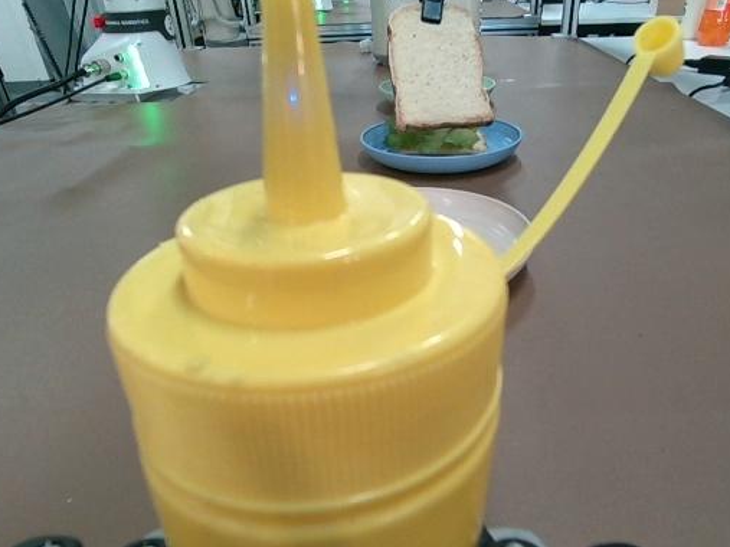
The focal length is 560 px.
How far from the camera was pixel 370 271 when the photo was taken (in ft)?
0.23

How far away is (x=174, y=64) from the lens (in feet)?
3.83

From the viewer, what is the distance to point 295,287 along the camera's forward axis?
0.227 ft

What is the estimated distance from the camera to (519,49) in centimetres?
144.9

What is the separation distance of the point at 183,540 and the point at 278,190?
5.3cm

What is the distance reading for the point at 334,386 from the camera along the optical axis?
0.06 metres

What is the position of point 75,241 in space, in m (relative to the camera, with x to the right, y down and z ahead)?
(-0.269, -0.030, 0.536)

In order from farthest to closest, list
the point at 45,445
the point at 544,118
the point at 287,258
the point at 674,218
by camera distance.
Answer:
the point at 544,118, the point at 674,218, the point at 45,445, the point at 287,258

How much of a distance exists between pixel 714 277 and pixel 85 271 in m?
0.50

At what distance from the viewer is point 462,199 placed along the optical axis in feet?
1.66

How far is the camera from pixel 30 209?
0.62 m

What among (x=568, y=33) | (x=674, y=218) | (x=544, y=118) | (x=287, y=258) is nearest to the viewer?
(x=287, y=258)

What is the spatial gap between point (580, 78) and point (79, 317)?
100.6 cm

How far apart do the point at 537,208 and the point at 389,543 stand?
496 mm

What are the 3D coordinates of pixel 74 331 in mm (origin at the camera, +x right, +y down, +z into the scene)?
(-202, 41, 398)

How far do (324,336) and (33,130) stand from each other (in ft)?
3.48

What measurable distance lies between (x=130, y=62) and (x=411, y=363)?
1202mm

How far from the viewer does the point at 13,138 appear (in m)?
0.91

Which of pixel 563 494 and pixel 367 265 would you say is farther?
pixel 563 494

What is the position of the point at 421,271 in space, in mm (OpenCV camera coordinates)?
(8, 0, 77)

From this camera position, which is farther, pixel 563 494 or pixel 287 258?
pixel 563 494

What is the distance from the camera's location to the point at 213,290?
73mm

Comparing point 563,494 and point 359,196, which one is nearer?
point 359,196
